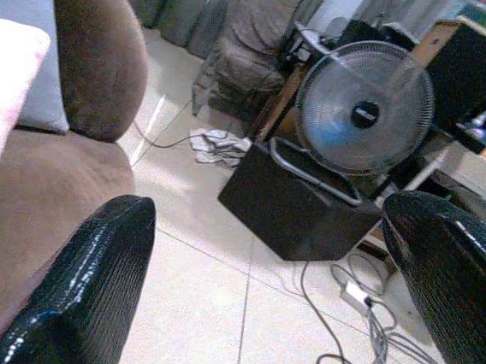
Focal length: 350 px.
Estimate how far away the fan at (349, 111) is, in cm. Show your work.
Physical span: about 46.8 cm
Edge pixels: (301, 85), (415, 147)
Span in the image = sqrt((415 - 301)^2 + (147 - 85)^2) = 130 px
Distance = focal length * physical span / span in the image = 350 * 46.8 / 130 = 126.0 cm
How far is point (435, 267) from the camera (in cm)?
7.7
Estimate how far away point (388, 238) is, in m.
0.102
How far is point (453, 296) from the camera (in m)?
0.072
